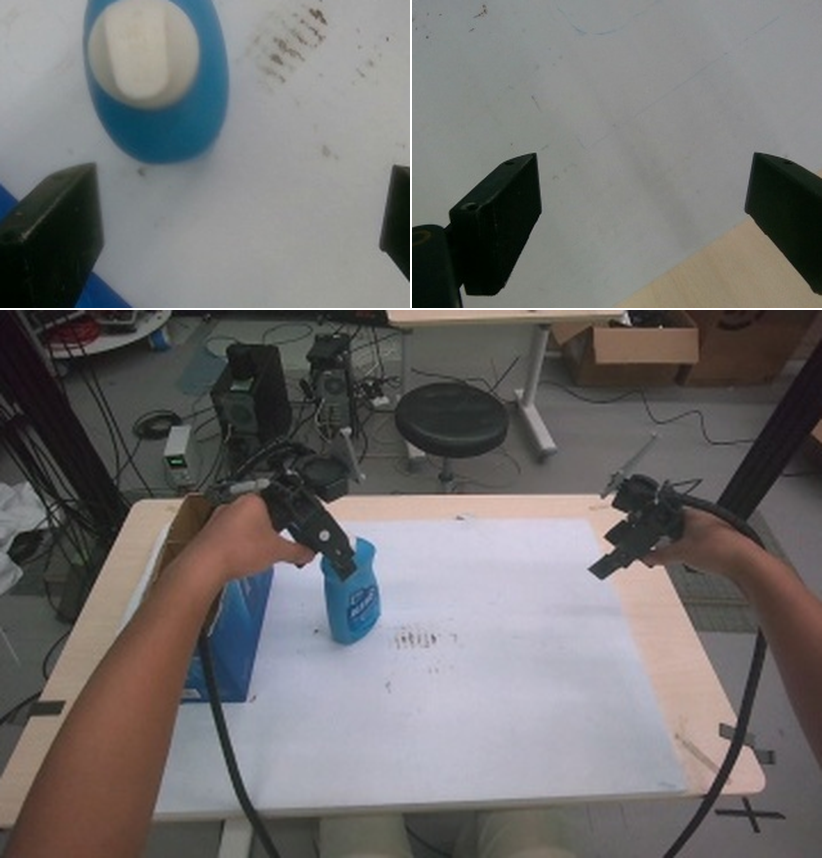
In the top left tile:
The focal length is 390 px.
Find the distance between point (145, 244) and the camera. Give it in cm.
About 30.5 cm from the camera.
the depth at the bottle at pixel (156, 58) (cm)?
The camera is 10.6 cm from the bottle at pixel (156, 58).
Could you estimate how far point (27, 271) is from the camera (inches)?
The depth is 2.7 in.
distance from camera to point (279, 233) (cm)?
Around 30.5 cm.
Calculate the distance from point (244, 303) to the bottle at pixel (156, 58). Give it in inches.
It's about 9.9 in.
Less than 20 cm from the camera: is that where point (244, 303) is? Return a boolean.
False
